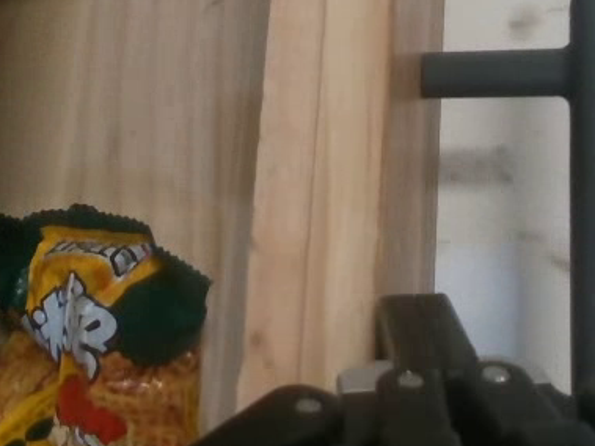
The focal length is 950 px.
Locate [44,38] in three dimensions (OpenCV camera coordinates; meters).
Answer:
(-0.096, -0.070, 0.355)

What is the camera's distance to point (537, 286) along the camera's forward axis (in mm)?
299

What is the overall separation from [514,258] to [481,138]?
41mm

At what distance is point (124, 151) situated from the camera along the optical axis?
33.6 centimetres

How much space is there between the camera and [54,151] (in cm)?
34.2

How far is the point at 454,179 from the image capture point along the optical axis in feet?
1.026

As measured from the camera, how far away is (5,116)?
351 millimetres

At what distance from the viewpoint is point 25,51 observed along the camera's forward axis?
13.99 inches

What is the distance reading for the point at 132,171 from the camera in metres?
0.333

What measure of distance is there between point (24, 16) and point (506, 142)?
186 mm

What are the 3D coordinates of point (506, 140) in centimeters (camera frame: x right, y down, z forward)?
(6.8, -2.7, 31.2)

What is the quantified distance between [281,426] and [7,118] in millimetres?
255

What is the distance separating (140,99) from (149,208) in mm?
43

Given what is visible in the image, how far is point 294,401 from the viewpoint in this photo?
0.444 feet

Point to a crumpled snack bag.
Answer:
(76, 360)

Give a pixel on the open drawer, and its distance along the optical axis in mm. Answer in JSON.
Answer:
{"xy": [138, 129], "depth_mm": 339}
